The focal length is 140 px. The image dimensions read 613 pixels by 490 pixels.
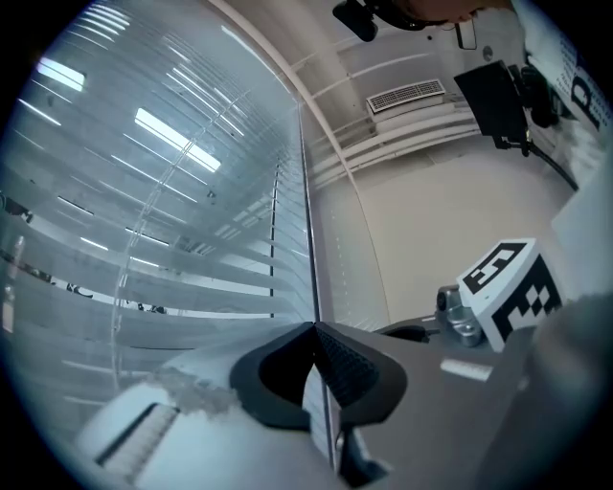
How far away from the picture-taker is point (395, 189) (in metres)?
1.718

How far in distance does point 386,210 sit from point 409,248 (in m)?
0.566

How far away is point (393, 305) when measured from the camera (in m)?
1.379

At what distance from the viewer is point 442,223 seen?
132.1cm

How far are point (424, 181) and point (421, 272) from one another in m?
1.203

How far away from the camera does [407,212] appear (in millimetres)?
1568

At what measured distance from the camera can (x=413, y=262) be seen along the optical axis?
1400 mm

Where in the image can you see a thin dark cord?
(306, 220)

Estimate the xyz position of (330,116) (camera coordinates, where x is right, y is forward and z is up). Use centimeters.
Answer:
(28.7, 167.2, 186.3)

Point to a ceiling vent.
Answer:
[406,94]

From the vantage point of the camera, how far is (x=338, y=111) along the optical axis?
5.250ft

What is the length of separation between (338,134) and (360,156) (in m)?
0.578

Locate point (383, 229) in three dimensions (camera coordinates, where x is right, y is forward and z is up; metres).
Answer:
(0.892, 1.663, 0.192)

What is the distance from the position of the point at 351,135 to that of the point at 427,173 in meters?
1.188

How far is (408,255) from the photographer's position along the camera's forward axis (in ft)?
4.741

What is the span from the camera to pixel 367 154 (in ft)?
5.254
